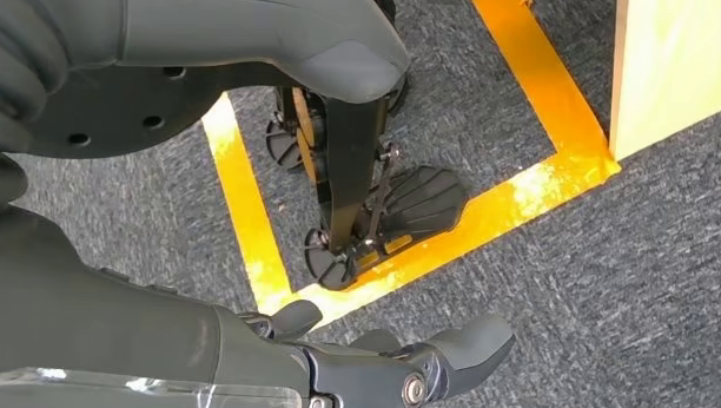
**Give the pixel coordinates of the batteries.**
This photo doesn't show any batteries.

**distance camera the floor at (701, 304)
Give it in centimeters.**
~51.0 cm

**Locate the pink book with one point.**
I don't see any pink book in this image.

**Where along the depth axis is the spot at (342, 249), counting from the camera in centimeters?**
~63.9 cm

